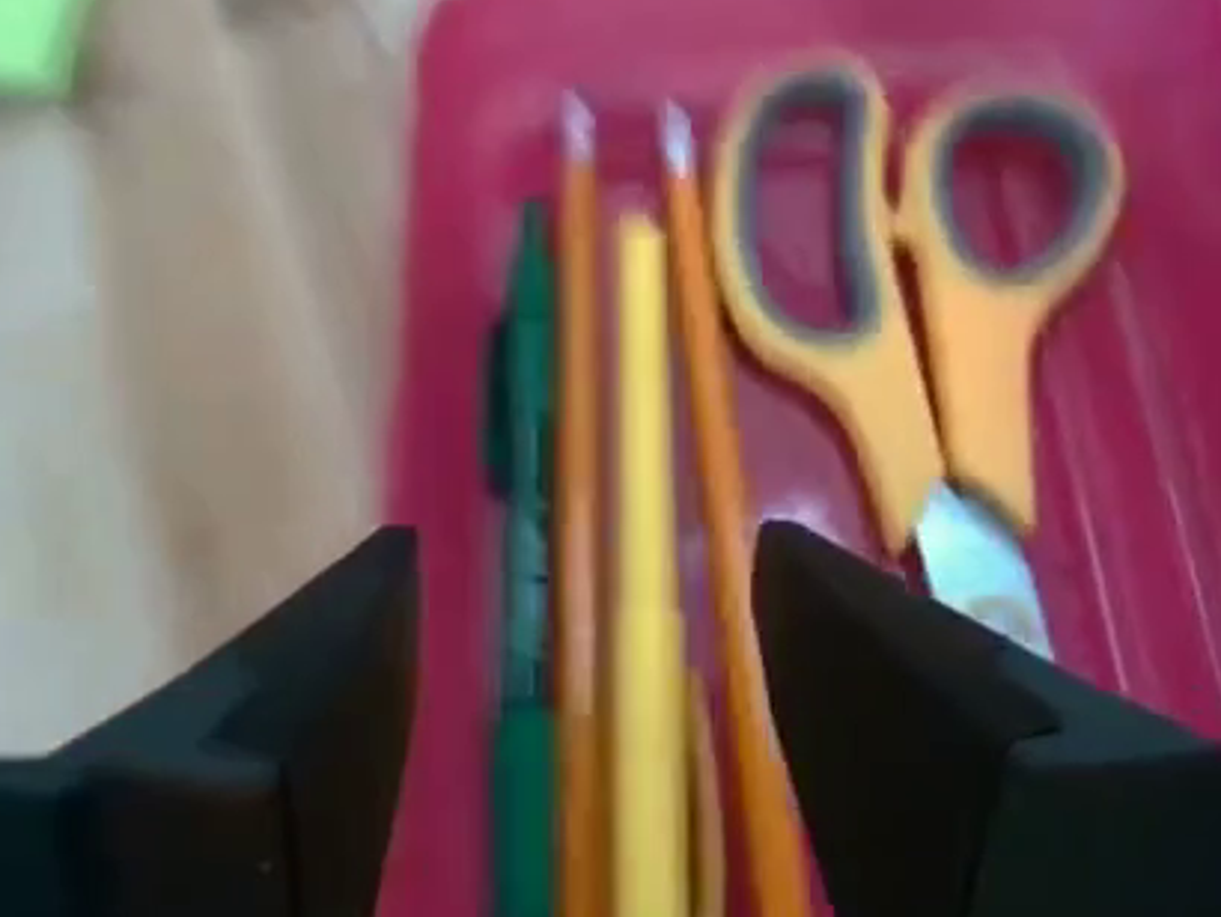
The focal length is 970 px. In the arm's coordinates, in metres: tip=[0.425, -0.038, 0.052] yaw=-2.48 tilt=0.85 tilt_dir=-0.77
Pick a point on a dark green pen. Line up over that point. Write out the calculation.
Dark green pen: pixel (525, 331)
Where the gripper would land: (600, 655)
Error right in the image ≈ -0.012 m
Error up in the image ≈ 0.060 m
Image right, in the arm's axes = (cos(yaw), sin(yaw)) = (cos(-2.48), sin(-2.48)) = (-0.789, -0.614)
Image up, in the arm's axes = (-sin(yaw), cos(yaw)) = (0.614, -0.789)
Move = error right · image right + error up · image up = -0.012 · (-0.789, -0.614) + 0.060 · (0.614, -0.789) = (0.046, -0.040) m
New position = tip + move = (0.425, -0.038) + (0.046, -0.040) = (0.471, -0.078) m
Distance to move = √(0.046² + (-0.040)²) = 0.061 m
Lined up before the move (within 0.02 m)? 0.061 ≥ 0.02, so no
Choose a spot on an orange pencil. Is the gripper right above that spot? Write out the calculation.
Orange pencil: pixel (778, 852)
Where the gripper would land: (600, 655)
Error right in the image ≈ 0.024 m
Error up in the image ≈ -0.028 m
Image right, in the arm's axes = (cos(yaw), sin(yaw)) = (cos(-2.48), sin(-2.48)) = (-0.789, -0.614)
Image up, in the arm's axes = (-sin(yaw), cos(yaw)) = (0.614, -0.789)
Move = error right · image right + error up · image up = 0.024 · (-0.789, -0.614) + (-0.028) · (0.614, -0.789) = (-0.036, 0.007) m
New position = tip + move = (0.425, -0.038) + (-0.036, 0.007) = (0.389, -0.031) m
Distance to move = √((-0.036)² + 0.007²) = 0.037 m
Lined up (within 0.02 m)? 0.037 ≥ 0.02, so no
